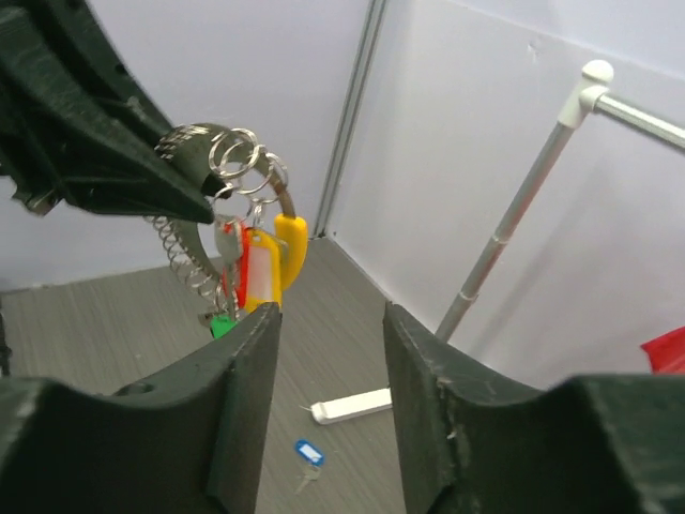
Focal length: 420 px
The spot at pixel x=640, y=99 appears at a camera distance of 548 mm.
The spot at pixel x=131, y=165 appears at a camera distance of 205 mm.
The spot at pixel x=452, y=431 appears at a camera distance of 61 mm.
